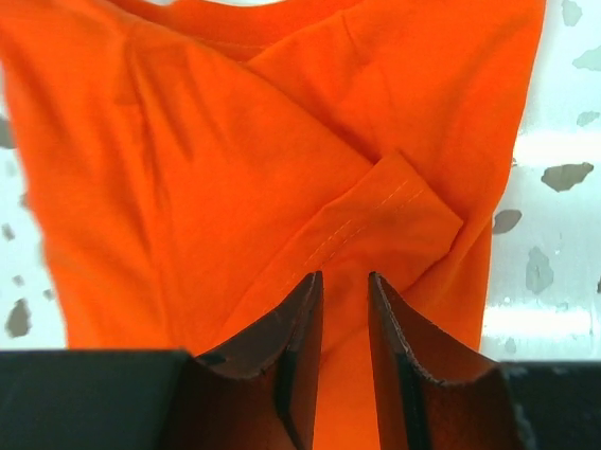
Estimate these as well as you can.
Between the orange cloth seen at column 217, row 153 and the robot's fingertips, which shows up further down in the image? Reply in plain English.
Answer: The robot's fingertips are further down in the image.
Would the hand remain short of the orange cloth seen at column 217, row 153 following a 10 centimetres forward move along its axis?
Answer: No.
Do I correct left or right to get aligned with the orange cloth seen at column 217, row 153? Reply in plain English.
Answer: Aligning the TCP with the orange cloth seen at column 217, row 153 requires a shift to the left.
